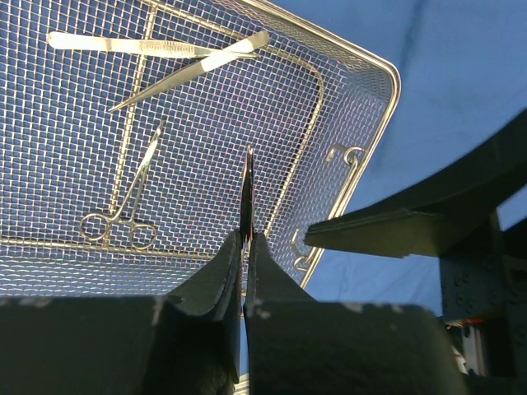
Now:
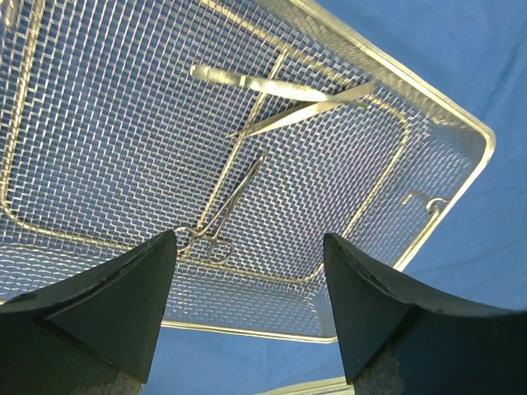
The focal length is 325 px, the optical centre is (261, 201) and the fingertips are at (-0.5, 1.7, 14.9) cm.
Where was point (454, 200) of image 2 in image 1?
[373, 147]
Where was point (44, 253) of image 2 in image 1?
out of view
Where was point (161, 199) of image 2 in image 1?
[60, 186]
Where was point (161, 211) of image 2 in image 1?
[64, 199]
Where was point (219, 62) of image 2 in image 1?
[79, 28]
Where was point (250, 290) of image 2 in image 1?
[188, 272]
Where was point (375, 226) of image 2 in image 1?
[308, 189]
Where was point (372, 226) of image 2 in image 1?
[305, 189]
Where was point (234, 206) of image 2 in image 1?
[144, 185]
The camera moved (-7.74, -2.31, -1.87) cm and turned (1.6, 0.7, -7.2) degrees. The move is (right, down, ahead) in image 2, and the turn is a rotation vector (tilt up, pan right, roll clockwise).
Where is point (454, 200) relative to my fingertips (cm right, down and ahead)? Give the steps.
Match in image 1: (373, 147)
Lens distortion: small
With the camera's turn undone = (373, 147) rotated by (-1.6, -0.7, 7.2) degrees = (373, 171)
Shift in x = 373 - 454 = -81 px
Pixels from centre = 373 - 261 = 112 px
Depth = (focal length · move right - pixels from centre · move ahead) / shift = (325 · (-7.74) - 112 · (-1.87)) / (-81) = (-2515.5 - (-209.44)) / (-81) = -2306.06 / (-81) = 28.5 cm
Right of the camera ≈ 17.1 cm
Down from the camera ≈ -0.1 cm
From the fingertips = (right, down, depth) - fingertips = (17.1, -0.1, 28.5) - (-0.5, 1.7, 14.9) = (17.6, -1.8, 13.6) cm
Is that point where the fingertips would close? no
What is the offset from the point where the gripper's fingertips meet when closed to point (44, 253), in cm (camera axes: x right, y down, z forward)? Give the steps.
Match in image 1: out of view, so can't triangulate
Estimated depth ≈ 25.9 cm
Right of the camera ≈ -17.5 cm
Down from the camera ≈ 4.3 cm
From the fingertips = (right, down, depth) - fingertips = (-17.5, 4.3, 25.9) - (-0.5, 1.7, 14.9) = (-17.0, 2.6, 11.0) cm
Is that point where the fingertips would close? no
